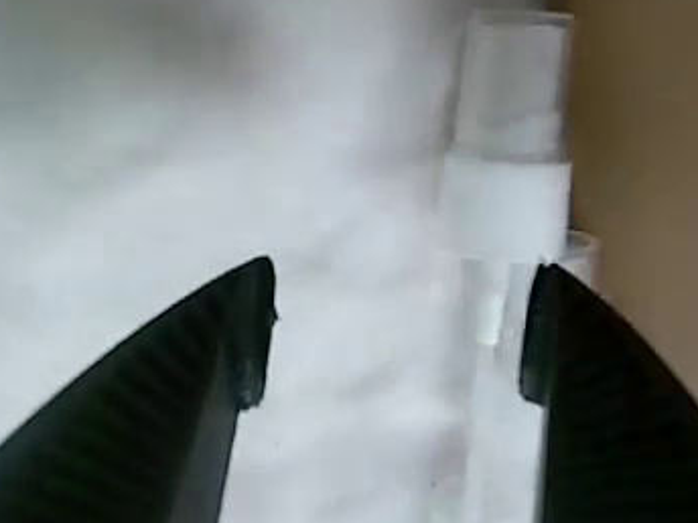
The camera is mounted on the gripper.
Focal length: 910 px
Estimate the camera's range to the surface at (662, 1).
Roughly 151 millimetres.
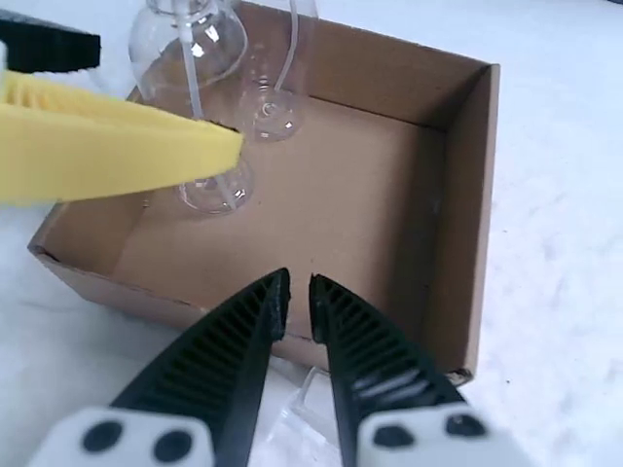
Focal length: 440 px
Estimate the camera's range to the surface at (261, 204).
Roughly 241 millimetres.
